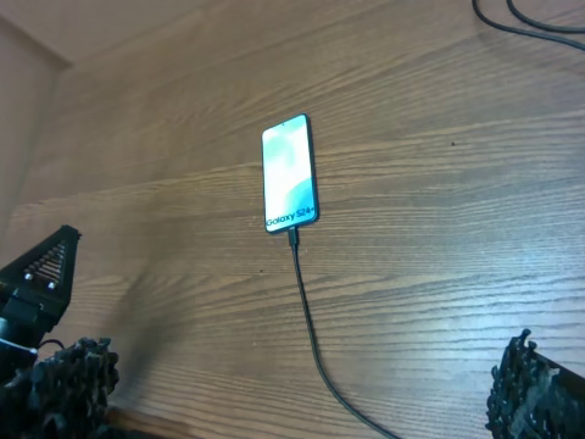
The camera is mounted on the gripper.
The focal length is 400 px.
(1) Under 1600 mm from the camera, the point at (x=104, y=96)?
[a] No
[b] Yes
Solution: b
(2) ok so the point at (x=503, y=311) and the point at (x=226, y=245), which one is further away from the camera in this shot
[a] the point at (x=503, y=311)
[b] the point at (x=226, y=245)
Solution: b
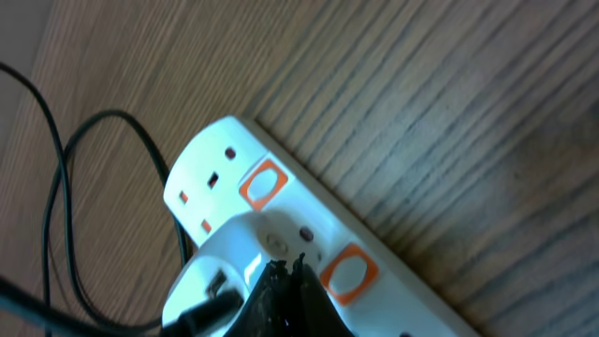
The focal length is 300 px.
(3) Under 70 mm from the camera, the point at (x=332, y=120)?
[a] Yes
[b] No
Solution: b
(4) ok so the point at (x=247, y=154) and the point at (x=142, y=169), which one is further away from the camera in this shot
[a] the point at (x=247, y=154)
[b] the point at (x=142, y=169)
Solution: b
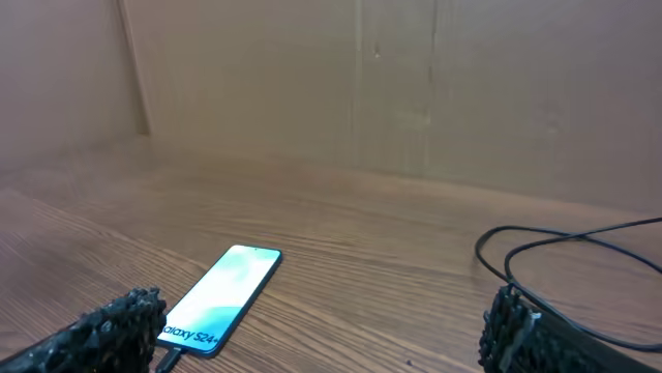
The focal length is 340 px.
(5) Under 540 mm from the camera, the point at (x=248, y=113)?
[a] No
[b] Yes
Solution: a
(6) ok so the point at (x=455, y=18) and the point at (x=74, y=94), which one is further away from the camera in this shot
[a] the point at (x=74, y=94)
[b] the point at (x=455, y=18)
Solution: a
